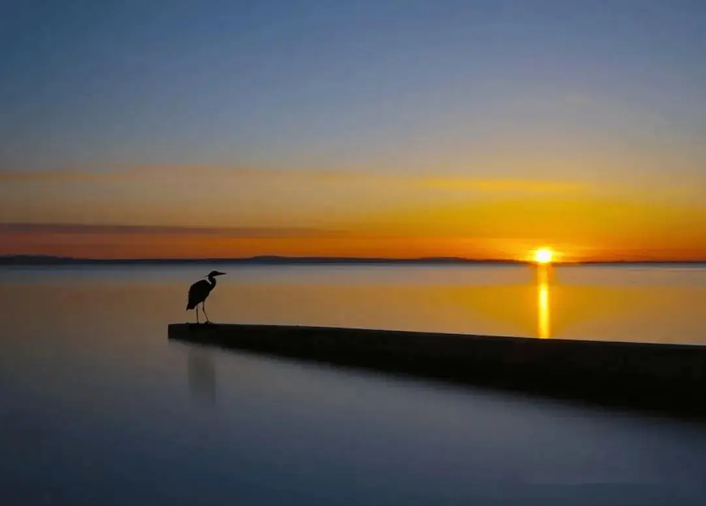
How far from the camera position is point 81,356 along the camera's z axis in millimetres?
14087

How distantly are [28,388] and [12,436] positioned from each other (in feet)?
10.4

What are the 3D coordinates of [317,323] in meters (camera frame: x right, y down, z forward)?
(-0.91, 1.84, 20.16)

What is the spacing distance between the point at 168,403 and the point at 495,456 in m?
4.47

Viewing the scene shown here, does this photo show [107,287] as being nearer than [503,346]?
No

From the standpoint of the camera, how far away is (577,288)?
40251 mm

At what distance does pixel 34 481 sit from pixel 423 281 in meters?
46.2

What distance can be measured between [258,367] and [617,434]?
238 inches

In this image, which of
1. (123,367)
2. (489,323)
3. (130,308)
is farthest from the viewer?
(130,308)

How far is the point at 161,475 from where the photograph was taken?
6.38 metres

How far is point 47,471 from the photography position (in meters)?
6.56

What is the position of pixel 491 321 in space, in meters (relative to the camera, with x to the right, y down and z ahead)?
(3.70, 1.85, 20.81)

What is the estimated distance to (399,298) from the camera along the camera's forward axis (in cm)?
3063

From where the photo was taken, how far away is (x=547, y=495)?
5.93 metres

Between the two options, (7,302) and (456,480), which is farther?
(7,302)

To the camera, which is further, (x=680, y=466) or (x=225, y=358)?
(x=225, y=358)

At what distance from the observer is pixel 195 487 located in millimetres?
6067

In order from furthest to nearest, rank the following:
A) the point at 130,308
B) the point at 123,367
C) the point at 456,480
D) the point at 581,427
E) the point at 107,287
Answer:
the point at 107,287 > the point at 130,308 > the point at 123,367 > the point at 581,427 > the point at 456,480

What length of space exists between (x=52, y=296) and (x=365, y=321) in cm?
1821

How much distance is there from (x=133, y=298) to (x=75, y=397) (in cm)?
2125

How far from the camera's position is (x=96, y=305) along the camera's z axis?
2677cm

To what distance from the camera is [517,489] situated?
6.15 m

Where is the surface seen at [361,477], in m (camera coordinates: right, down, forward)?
(0.07, 1.84, 6.38)
